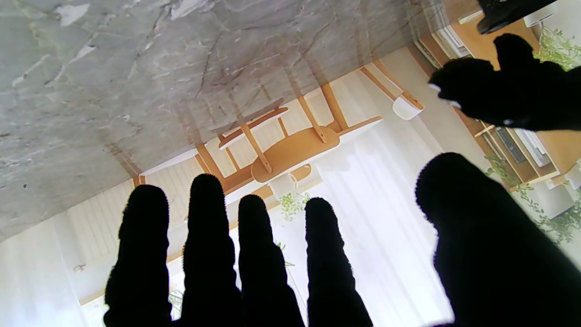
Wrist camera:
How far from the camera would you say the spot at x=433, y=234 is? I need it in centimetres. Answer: approx. 46.2 cm
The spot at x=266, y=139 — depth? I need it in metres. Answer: approx. 0.511 m
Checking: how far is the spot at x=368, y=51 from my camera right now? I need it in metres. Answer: approx. 0.455 m
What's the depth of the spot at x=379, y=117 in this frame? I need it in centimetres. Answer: approx. 51.3 cm
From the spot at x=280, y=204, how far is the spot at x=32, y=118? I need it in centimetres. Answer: approx. 35.7 cm
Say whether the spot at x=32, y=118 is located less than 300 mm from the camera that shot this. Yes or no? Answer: yes
